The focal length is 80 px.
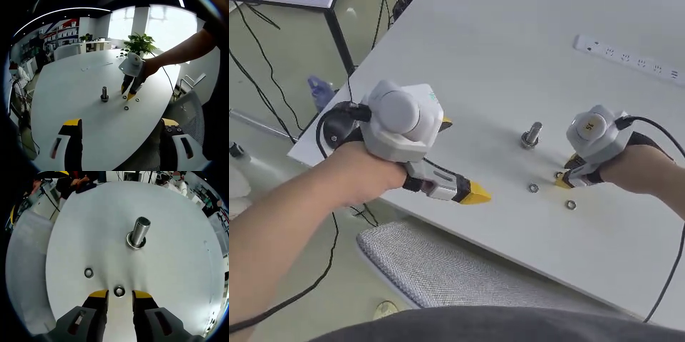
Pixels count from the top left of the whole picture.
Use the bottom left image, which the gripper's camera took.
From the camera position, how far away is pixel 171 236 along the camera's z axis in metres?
0.149

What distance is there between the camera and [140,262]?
13.4 cm

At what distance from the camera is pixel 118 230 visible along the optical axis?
0.503 ft

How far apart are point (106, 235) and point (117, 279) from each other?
91 millimetres

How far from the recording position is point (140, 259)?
135mm

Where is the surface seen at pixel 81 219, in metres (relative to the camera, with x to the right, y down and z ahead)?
(-0.096, -0.103, 0.168)

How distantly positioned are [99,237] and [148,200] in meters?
0.211

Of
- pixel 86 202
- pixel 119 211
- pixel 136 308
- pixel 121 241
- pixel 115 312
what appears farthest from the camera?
pixel 86 202

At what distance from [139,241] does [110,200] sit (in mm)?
185

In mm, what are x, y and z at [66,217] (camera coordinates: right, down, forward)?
(-162, -134, 179)

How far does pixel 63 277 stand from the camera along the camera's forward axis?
0.130m

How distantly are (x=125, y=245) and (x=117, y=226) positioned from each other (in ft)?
0.158

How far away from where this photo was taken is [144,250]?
0.140m

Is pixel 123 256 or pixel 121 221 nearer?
pixel 123 256

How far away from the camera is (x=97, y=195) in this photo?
7.94 inches

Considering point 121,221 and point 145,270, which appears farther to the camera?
point 121,221

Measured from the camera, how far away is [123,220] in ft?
0.527
